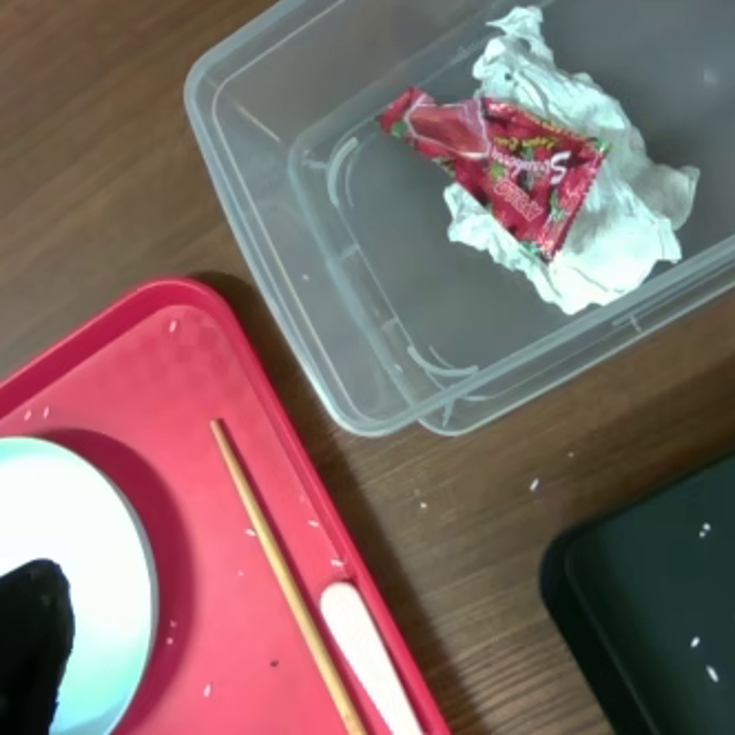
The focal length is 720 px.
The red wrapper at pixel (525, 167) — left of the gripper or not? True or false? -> False.
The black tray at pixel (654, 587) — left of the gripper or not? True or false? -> False.
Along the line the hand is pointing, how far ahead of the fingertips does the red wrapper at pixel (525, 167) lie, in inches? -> 10.1 in.
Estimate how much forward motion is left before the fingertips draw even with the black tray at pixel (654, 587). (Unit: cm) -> 18.3 cm.
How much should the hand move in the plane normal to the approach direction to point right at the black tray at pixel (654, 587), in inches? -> Right by 4.4 in; down by 6.8 in.
